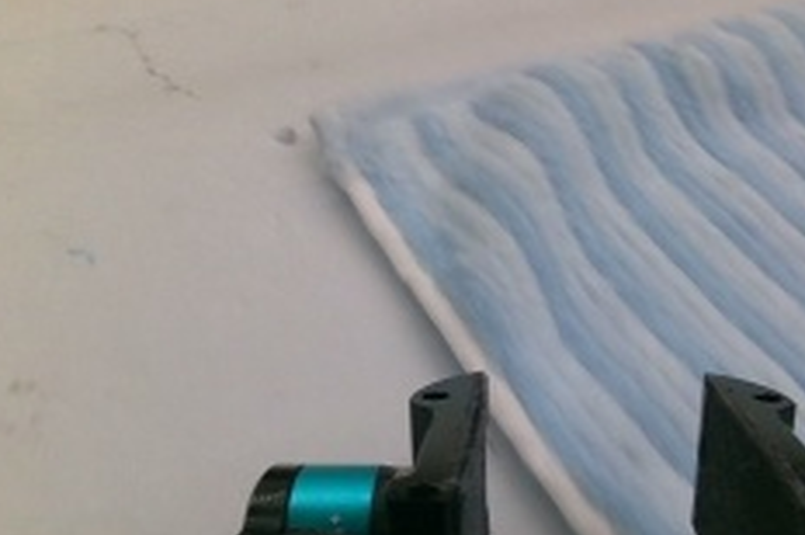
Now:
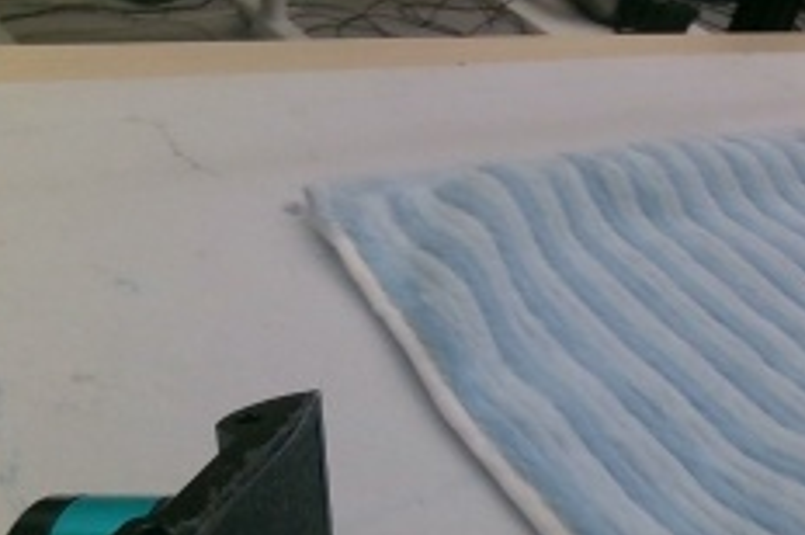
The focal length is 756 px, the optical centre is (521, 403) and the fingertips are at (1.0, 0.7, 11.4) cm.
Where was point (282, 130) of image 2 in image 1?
[285, 36]
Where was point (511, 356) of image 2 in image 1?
[571, 332]
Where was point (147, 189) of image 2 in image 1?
[113, 123]
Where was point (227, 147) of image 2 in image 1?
[215, 62]
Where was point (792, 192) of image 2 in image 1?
out of view
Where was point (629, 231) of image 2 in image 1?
[718, 142]
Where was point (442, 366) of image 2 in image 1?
[488, 349]
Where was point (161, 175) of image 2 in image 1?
[130, 102]
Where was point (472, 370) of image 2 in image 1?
[524, 353]
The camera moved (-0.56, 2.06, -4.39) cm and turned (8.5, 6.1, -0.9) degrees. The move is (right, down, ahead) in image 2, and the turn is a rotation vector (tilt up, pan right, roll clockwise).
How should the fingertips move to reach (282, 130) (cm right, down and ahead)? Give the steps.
Same point in image 1: (285, 36)
Lens distortion: small
Without the rotation = (285, 36) rotated by (-8.5, -6.1, 0.9) degrees = (215, 151)
Disparity in x = 215 - 282 = -67 px
Pixels from centre = 215 - 521 = -306 px
Depth = (focal length * move right - pixels from centre * move ahead) / disparity = (756 * (-0.56) - (-306) * (-4.39)) / (-67) = (-423.36 - 1343.34) / (-67) = -1766.7 / (-67) = 26.4 cm
Right of the camera = (x - centre x) * depth / focal length = (282 - 521) * 26.4 / 756 = -8.3 cm
Down from the camera = (y - centre y) * depth / focal length = (130 - 403) * 26.4 / 756 = -9.5 cm
Offset = (right, down, depth) - fingertips = (-8.3, -9.5, 26.4) - (1.0, 0.7, 11.4) = (-9.3, -10.2, 15.0) cm
Between the fingers? no
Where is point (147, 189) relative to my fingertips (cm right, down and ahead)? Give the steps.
Same point in image 1: (113, 123)
Lens distortion: small
Without the rotation = (113, 123) rotated by (-8.5, -6.1, 0.9) degrees = (28, 224)
Disparity in x = 28 - 147 = -119 px
Pixels from centre = 28 - 521 = -493 px
Depth = (focal length * move right - pixels from centre * move ahead) / disparity = (756 * (-0.56) - (-493) * (-4.39)) / (-119) = (-423.36 - 2164.27) / (-119) = -2587.63 / (-119) = 21.7 cm
Right of the camera = (x - centre x) * depth / focal length = (147 - 521) * 21.7 / 756 = -10.7 cm
Down from the camera = (y - centre y) * depth / focal length = (189 - 403) * 21.7 / 756 = -6.1 cm
Offset = (right, down, depth) - fingertips = (-10.7, -6.1, 21.7) - (1.0, 0.7, 11.4) = (-11.7, -6.8, 10.3) cm
Between the fingers? no
